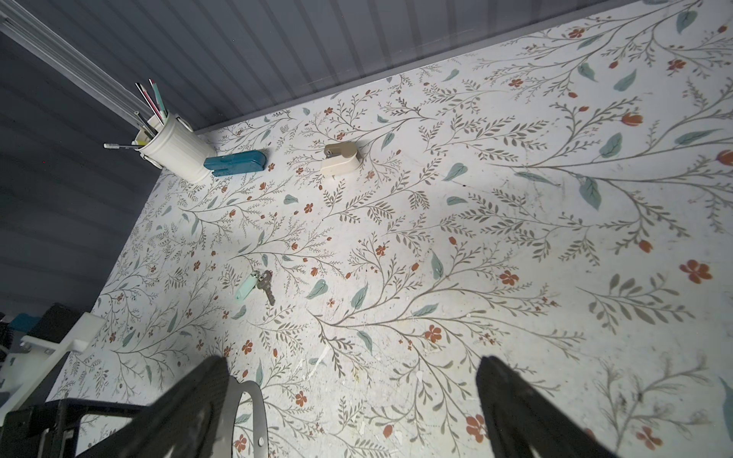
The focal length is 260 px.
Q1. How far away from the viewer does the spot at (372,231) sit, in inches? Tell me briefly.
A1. The spot at (372,231) is at a depth of 13.4 inches.

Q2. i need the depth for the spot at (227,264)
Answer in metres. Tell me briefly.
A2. The distance from the camera to the spot at (227,264) is 0.428 metres.

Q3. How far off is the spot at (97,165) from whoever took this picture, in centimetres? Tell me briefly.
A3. Relative to the camera, the spot at (97,165) sits at a depth of 61.8 centimetres.

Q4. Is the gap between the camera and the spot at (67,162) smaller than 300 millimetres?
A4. No

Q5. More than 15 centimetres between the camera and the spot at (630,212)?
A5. Yes

